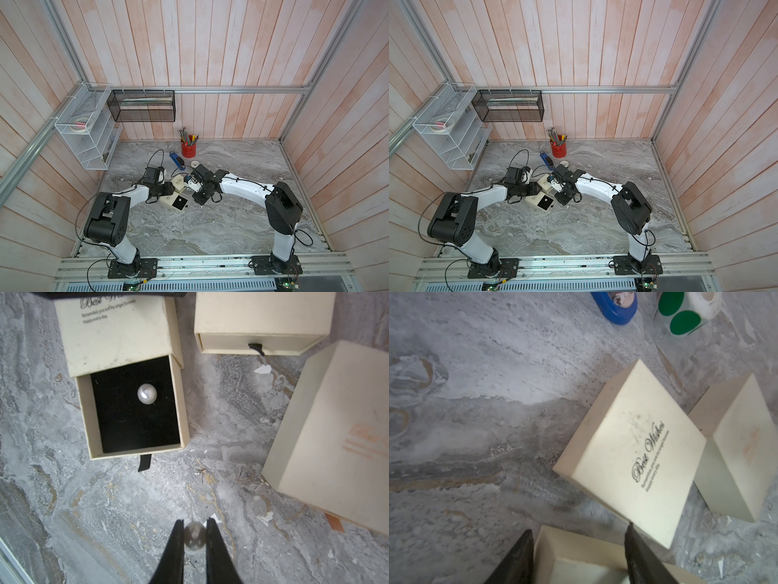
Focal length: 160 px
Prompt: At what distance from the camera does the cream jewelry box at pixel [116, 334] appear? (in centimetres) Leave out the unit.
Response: 11.0

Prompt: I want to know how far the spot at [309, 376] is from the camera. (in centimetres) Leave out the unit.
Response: 11.1

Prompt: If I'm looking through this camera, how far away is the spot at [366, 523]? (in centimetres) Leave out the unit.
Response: 10.0

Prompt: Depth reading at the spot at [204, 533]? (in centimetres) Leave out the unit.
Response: 8.7

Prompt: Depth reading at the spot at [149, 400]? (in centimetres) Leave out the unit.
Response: 12.4

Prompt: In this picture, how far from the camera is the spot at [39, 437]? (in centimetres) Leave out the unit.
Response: 17.1

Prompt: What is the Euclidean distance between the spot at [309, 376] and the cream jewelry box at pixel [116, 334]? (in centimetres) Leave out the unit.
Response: 13.5

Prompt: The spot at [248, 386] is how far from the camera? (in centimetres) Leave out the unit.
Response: 13.5

